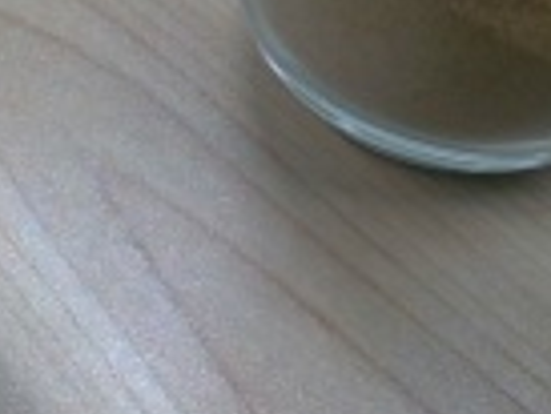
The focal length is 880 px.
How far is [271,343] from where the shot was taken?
0.331ft

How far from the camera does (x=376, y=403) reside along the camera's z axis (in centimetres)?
9.8

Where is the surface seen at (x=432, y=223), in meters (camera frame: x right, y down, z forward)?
(0.019, 0.002, 0.109)

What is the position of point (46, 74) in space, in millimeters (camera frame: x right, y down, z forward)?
(-32, -18, 118)

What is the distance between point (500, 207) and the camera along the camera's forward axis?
11.1cm

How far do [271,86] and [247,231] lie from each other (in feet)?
0.07

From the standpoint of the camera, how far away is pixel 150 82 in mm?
119

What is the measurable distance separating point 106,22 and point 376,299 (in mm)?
55

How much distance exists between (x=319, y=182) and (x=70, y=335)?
0.119 feet

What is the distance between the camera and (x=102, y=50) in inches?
4.78

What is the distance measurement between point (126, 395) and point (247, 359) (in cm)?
1.4

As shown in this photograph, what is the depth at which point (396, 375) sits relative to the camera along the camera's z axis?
100 millimetres

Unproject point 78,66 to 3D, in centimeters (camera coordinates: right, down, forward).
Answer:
(-2.7, -1.9, 11.9)

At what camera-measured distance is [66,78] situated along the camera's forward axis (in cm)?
11.8

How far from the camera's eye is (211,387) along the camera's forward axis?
9.8 cm

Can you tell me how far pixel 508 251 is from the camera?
10.8 cm
